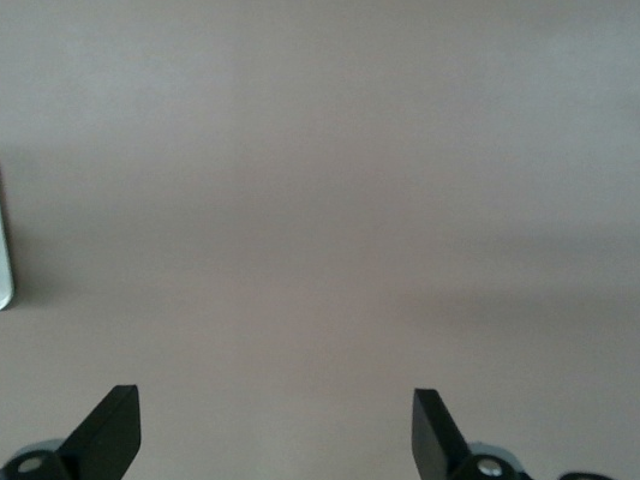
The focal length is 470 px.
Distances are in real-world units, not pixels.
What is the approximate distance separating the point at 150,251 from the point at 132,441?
472 mm

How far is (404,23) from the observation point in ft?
1.680

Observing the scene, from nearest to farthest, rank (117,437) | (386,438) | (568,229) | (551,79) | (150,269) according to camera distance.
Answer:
1. (117,437)
2. (551,79)
3. (568,229)
4. (150,269)
5. (386,438)

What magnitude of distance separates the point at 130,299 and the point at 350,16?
1.451ft

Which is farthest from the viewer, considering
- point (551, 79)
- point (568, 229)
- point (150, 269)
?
point (150, 269)

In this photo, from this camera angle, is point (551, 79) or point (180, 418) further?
point (180, 418)

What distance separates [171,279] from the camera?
59.5 cm

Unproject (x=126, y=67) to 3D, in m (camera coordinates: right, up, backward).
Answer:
(-0.228, 0.203, -0.537)

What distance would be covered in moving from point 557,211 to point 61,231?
615 millimetres

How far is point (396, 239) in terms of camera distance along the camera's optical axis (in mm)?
568

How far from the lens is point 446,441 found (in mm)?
118

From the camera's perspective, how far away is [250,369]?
2.029 feet

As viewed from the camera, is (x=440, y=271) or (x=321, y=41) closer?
(x=321, y=41)

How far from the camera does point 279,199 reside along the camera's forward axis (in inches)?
22.21

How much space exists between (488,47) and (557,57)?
77 millimetres

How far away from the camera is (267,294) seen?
1.946ft

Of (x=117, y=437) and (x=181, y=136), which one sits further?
(x=181, y=136)

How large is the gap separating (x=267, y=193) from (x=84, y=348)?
332 mm

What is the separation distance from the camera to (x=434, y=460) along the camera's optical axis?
0.124 m

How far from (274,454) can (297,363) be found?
0.144 meters

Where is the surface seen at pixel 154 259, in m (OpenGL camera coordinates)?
(-0.212, -0.025, -0.590)

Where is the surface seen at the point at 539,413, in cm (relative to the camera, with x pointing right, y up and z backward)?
(28.7, -22.7, -61.2)

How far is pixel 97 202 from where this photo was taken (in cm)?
57.6
